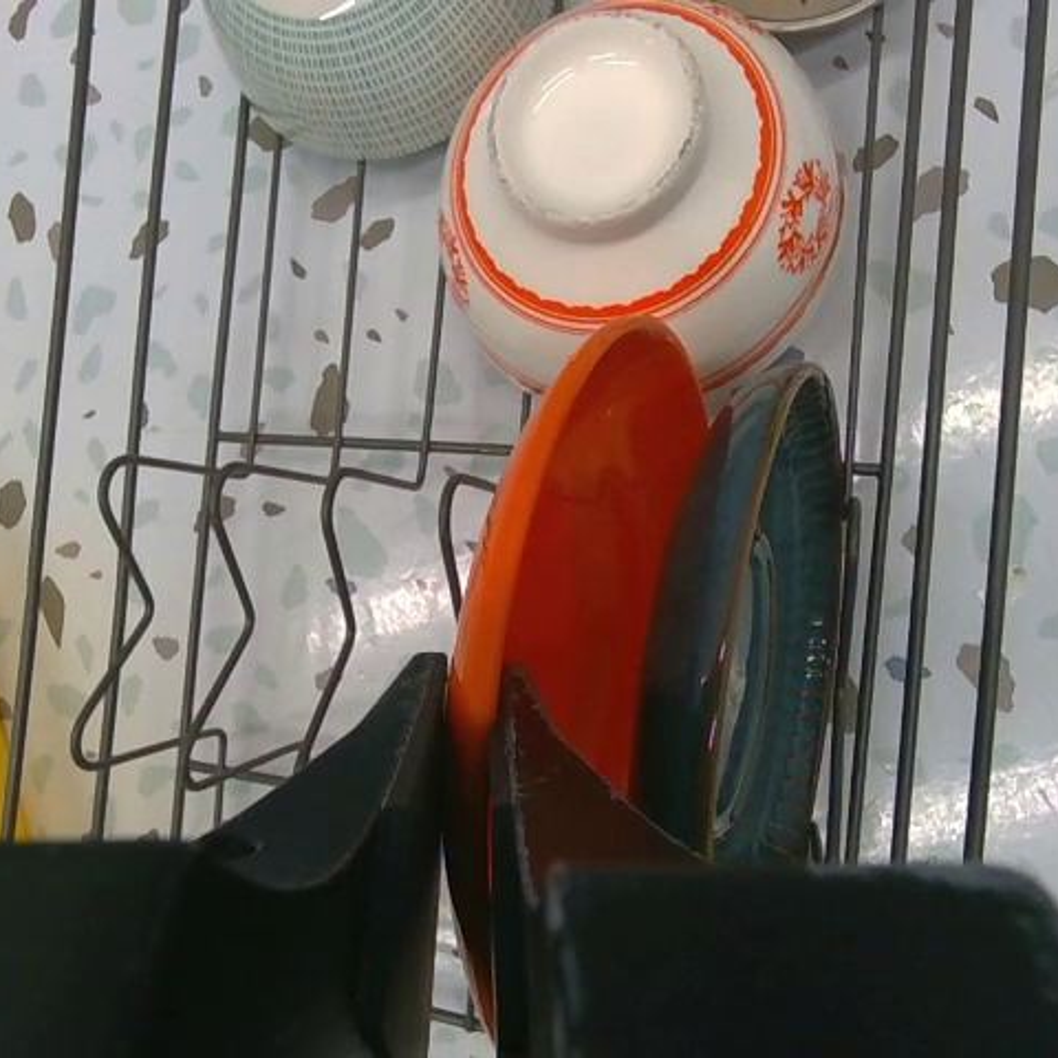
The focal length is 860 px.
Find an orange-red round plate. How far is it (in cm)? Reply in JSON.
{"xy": [565, 574], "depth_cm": 18.6}
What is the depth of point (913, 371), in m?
0.247
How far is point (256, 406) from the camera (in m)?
0.300
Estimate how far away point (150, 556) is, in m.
0.312
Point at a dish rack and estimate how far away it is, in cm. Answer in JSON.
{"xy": [232, 457], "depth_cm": 30.5}
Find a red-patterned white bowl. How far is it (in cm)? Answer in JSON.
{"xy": [644, 159], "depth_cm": 18.6}
